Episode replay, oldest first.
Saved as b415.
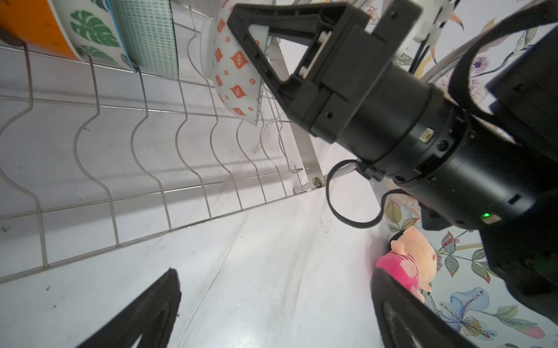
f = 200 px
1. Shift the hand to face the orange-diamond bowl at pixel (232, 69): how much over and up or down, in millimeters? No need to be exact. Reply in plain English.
31mm left and 85mm up to line up with the orange-diamond bowl at pixel (232, 69).
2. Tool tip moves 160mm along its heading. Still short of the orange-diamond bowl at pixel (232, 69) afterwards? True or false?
False
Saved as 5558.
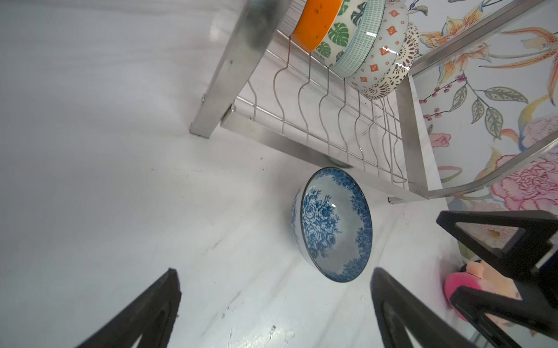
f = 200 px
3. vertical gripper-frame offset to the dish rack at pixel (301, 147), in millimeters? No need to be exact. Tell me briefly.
A correction of 15mm up.
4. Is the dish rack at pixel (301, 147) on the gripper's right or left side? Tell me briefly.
Right, as far as I can tell.
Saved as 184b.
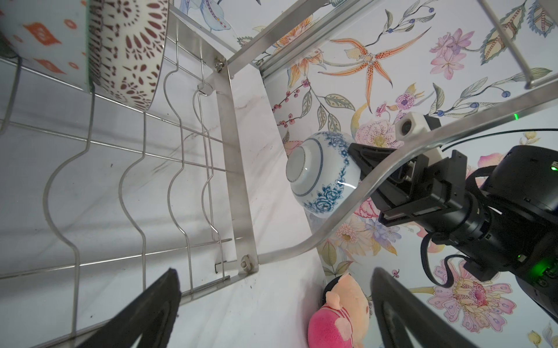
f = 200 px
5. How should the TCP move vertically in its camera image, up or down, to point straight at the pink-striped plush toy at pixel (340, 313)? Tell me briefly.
Shift down.
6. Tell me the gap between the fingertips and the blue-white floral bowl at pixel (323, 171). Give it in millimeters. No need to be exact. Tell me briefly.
158mm.
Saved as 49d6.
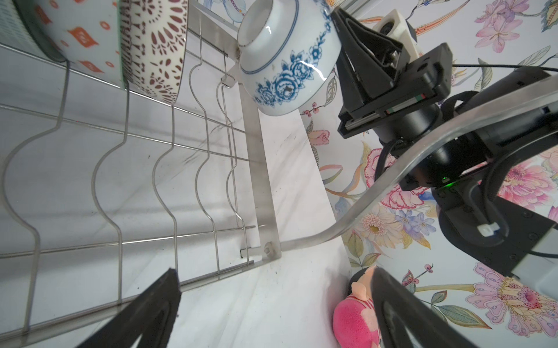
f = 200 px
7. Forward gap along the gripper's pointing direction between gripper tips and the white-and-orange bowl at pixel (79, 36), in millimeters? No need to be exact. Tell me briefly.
76mm more.
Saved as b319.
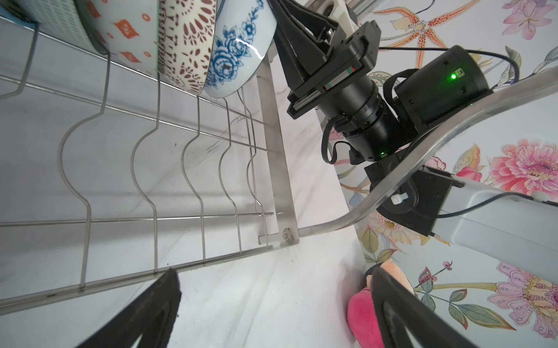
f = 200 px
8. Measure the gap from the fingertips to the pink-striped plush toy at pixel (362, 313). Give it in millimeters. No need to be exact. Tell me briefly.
341mm away.
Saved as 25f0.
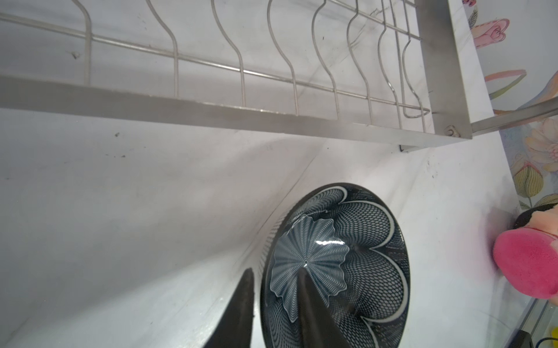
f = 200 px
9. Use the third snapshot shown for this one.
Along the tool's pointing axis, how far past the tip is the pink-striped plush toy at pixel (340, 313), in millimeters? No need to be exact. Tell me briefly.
It's 145mm.
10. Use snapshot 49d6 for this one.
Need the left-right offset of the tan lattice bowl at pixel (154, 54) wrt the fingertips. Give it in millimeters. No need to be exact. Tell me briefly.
It comes to 85mm left.
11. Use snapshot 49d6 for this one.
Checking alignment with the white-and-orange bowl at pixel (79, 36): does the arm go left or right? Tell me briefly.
The white-and-orange bowl at pixel (79, 36)? left.
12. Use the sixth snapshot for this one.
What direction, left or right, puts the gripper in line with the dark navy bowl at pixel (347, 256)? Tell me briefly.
The dark navy bowl at pixel (347, 256)? right.
